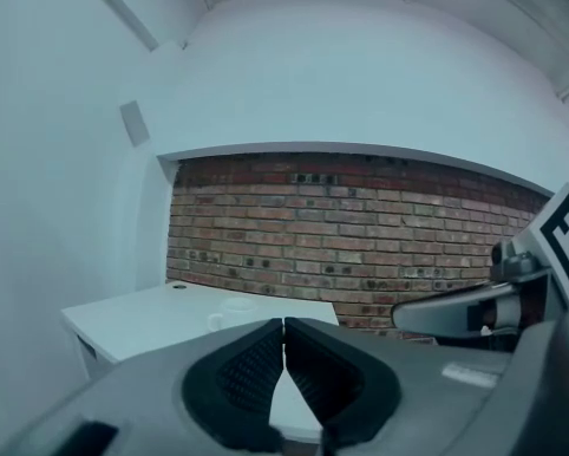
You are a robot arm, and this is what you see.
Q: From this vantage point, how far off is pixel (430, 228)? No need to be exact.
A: 708mm.
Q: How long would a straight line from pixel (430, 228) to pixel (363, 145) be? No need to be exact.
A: 491mm.
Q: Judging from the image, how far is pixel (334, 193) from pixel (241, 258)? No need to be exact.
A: 517mm.
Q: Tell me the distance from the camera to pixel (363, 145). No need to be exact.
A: 659mm.
